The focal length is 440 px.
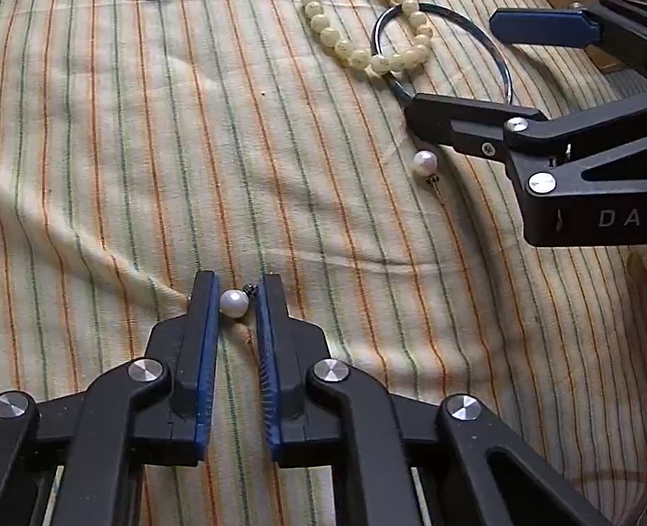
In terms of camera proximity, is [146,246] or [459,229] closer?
[146,246]

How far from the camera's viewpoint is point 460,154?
0.518 ft

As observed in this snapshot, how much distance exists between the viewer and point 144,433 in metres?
0.064

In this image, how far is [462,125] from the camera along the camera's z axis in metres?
0.137

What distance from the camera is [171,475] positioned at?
10.8 centimetres

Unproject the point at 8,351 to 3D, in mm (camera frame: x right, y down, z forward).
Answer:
(-89, 31, 102)

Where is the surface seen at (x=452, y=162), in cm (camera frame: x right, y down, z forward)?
(4.9, -3.5, 15.6)

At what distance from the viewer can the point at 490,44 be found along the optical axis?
7.20 inches

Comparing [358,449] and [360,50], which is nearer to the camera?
[358,449]

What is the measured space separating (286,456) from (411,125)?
124 mm

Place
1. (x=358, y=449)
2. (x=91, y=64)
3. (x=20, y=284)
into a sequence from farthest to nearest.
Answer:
(x=91, y=64) → (x=20, y=284) → (x=358, y=449)

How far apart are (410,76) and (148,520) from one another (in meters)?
0.181

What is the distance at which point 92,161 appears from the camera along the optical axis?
0.122 metres

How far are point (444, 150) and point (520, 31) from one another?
9.2 centimetres

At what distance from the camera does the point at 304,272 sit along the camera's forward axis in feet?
0.432

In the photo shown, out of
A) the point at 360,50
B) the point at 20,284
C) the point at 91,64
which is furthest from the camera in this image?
the point at 360,50

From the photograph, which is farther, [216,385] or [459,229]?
[459,229]

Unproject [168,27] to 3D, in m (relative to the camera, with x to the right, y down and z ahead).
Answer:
(-0.057, -0.090, 0.141)

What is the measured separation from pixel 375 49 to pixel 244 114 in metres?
0.065

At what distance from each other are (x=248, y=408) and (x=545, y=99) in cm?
18.7

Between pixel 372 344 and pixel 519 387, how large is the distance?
2.41 inches

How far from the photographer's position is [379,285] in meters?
0.137

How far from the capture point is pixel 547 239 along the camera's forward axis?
0.106 metres
